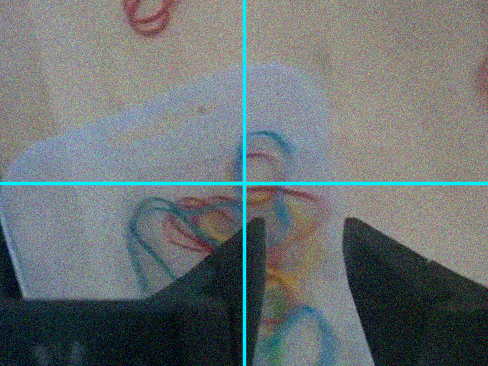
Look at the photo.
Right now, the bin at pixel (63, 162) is 181 millimetres from the gripper tips.
